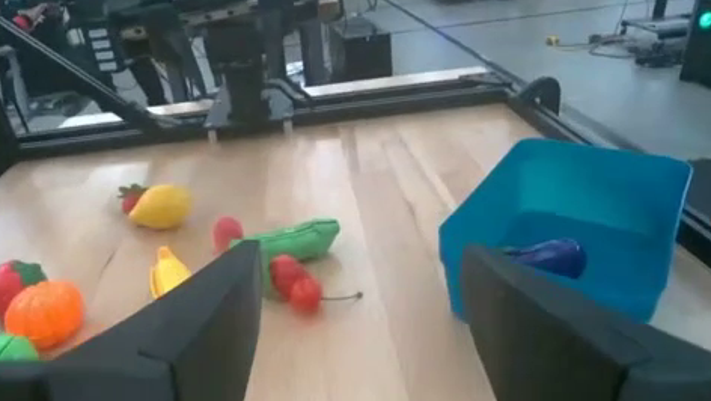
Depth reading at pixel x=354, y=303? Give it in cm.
~37.3 centimeters.
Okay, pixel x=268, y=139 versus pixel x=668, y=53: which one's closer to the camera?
Pixel x=268, y=139.
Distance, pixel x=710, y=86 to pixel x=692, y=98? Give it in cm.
~24.8 centimeters.
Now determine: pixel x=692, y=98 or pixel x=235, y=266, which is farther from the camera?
Pixel x=692, y=98.
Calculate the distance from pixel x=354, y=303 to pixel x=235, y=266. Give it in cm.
~29.4 centimeters.
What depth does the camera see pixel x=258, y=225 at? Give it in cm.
~47.9 centimeters.
